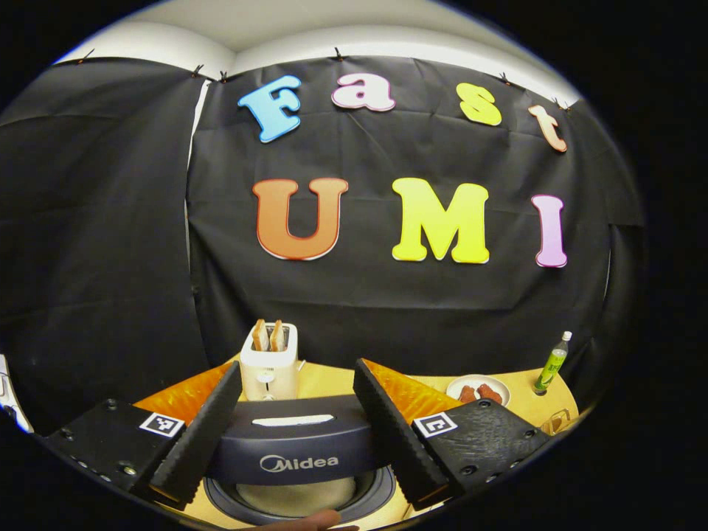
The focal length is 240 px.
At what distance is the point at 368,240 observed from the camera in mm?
719

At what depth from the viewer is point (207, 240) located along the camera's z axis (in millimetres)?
673

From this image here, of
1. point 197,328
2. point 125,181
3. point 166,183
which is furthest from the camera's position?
point 197,328

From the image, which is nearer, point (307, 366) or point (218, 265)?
point (307, 366)

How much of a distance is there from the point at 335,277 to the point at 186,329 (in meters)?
0.59

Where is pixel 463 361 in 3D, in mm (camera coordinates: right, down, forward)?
(431, 397, 747)

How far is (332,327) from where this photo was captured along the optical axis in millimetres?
735

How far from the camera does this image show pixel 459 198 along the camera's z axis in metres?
0.69

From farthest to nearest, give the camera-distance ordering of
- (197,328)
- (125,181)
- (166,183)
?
(197,328)
(166,183)
(125,181)

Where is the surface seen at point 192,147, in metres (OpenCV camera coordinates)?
(-0.593, -0.537, 0.634)

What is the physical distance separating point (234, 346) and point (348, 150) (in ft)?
2.92

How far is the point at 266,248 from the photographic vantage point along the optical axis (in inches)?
27.63

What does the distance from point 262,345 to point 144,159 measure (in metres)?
0.77

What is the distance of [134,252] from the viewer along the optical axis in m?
0.48

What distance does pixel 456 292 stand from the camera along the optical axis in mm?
722

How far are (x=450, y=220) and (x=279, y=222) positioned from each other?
1.792 ft

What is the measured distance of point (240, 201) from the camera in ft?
2.25

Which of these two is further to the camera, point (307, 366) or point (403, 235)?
point (403, 235)

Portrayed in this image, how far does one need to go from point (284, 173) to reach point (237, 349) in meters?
0.74

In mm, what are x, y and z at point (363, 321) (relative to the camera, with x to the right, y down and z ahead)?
(36, 204, 735)

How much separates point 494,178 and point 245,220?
87.7 cm

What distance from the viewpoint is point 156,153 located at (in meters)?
0.49
